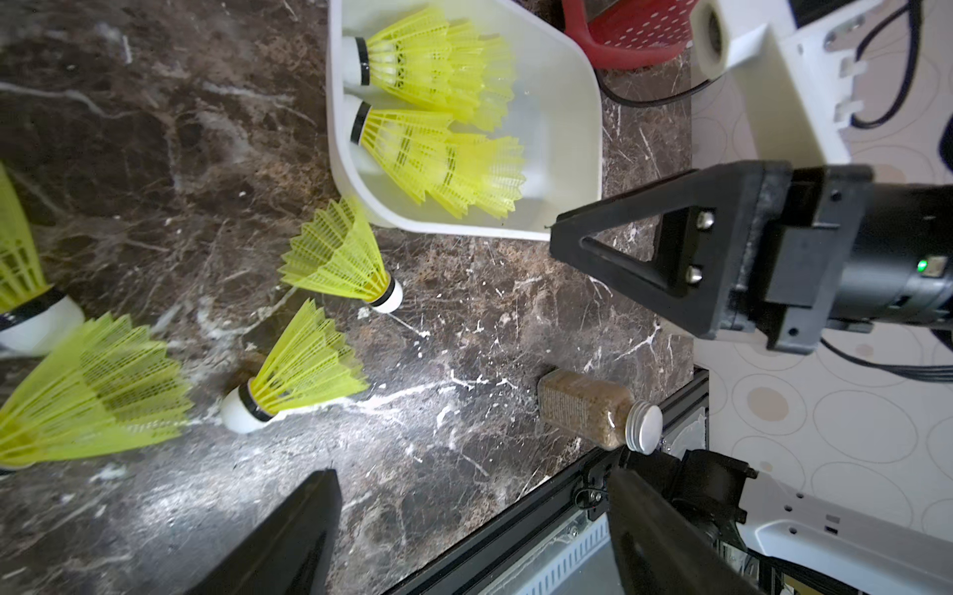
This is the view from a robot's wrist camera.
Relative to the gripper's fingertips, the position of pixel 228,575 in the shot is lower.
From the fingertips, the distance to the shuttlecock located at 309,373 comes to 5.3 inches.
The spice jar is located 10.0 inches from the end effector's fingertips.
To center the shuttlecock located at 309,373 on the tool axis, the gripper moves 3.7 inches to the left and 1.4 inches down.
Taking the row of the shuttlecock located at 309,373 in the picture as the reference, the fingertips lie below it.
